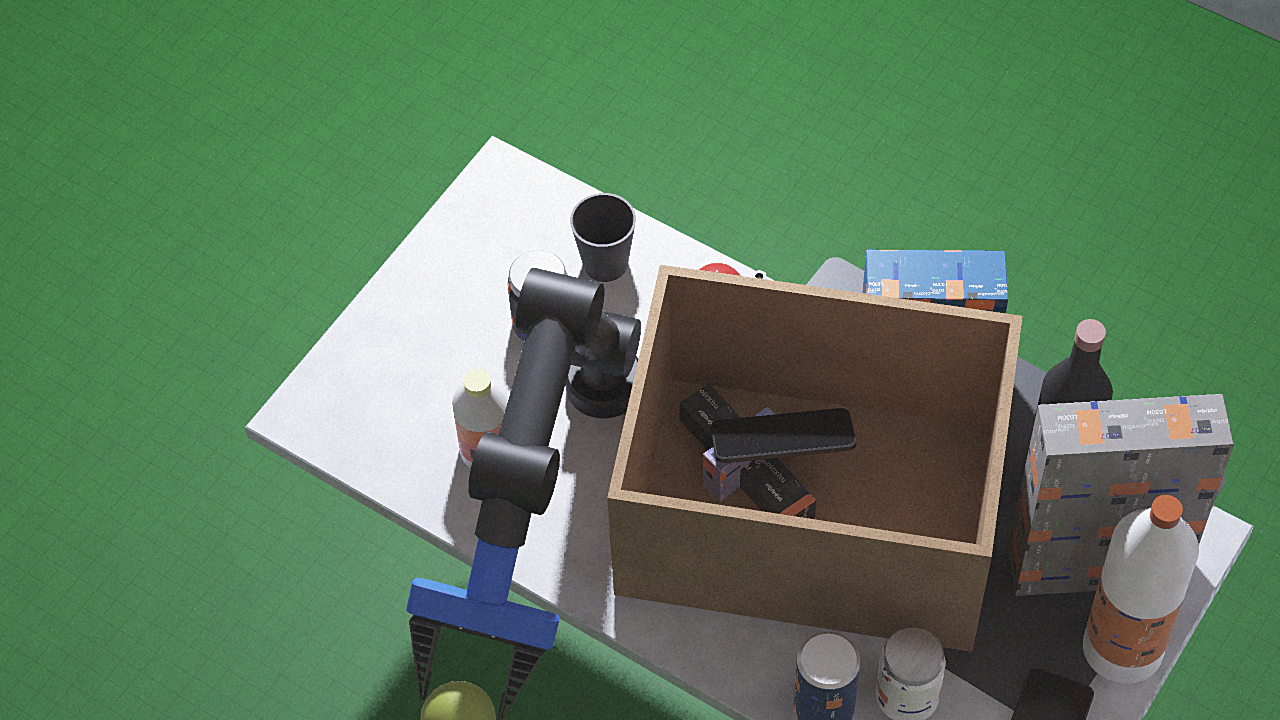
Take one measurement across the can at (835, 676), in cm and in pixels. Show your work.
Actual size ≈ 6.4 cm
Edges: (796, 674), (858, 678)
Apparent size = √((858 − 796)² + (678 − 674)²) = 62 px
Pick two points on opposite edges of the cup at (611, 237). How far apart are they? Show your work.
Actual size ≈ 7.0 cm
Edges: (574, 237), (632, 237)
Apparent size = 632 − 574 = 58 px
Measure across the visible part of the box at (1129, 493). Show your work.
Actual size ≈ 20.8 cm
Edges: (1018, 500), (1218, 488)
Apparent size = √((1218 − 1018)² + (500 − 488)²) = 200 px
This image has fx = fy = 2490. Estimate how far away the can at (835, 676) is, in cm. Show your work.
Depth = focal length × actual size / apparent size = 2490 × 6.4 / 62 = 257.0 cm
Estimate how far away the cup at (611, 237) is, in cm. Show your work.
Depth = focal length × actual size / apparent size = 2490 × 7.0 / 58 = 300.5 cm
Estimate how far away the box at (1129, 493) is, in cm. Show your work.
Depth = focal length × actual size / apparent size = 2490 × 20.8 / 200 = 259.0 cm
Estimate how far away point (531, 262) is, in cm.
289.7
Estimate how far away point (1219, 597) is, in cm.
353.4
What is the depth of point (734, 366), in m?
2.872
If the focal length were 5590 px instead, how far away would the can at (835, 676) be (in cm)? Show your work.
Depth = focal length × actual size / apparent size = 5590 × 6.4 / 62 = 577.0 cm
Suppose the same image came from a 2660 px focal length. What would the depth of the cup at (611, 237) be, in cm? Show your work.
Depth = focal length × actual size / apparent size = 2660 × 7.0 / 58 = 321.0 cm
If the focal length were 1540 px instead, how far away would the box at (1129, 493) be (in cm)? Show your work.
Depth = focal length × actual size / apparent size = 1540 × 20.8 / 200 = 160.2 cm
